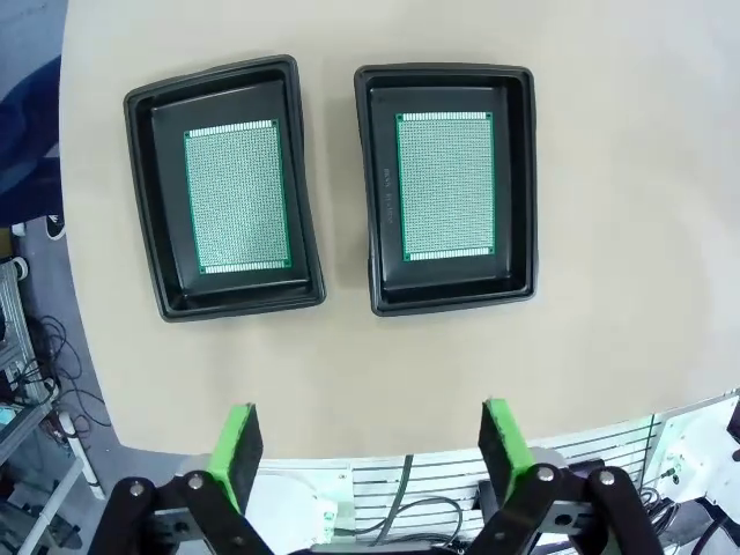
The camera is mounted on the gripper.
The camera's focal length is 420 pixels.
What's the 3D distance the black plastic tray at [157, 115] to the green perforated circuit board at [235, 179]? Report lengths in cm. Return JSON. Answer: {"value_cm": 8.9}
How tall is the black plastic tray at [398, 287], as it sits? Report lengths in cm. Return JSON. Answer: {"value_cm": 3.1}
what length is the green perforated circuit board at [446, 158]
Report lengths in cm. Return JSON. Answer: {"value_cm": 12.0}
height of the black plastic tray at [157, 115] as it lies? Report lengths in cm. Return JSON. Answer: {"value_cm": 3.0}
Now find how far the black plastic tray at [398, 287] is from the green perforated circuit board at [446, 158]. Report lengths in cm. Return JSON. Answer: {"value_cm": 11.4}
